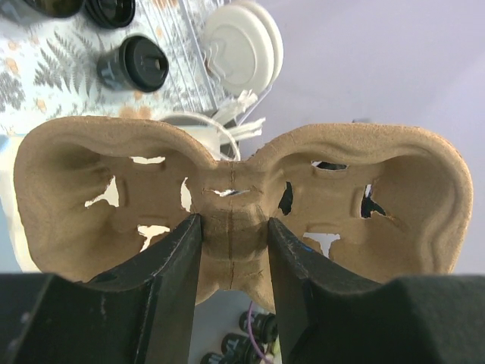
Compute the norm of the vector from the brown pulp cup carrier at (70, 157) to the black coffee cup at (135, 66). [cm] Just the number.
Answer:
35.2
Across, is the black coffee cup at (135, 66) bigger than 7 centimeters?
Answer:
yep
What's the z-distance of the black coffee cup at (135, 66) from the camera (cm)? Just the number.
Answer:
44.4
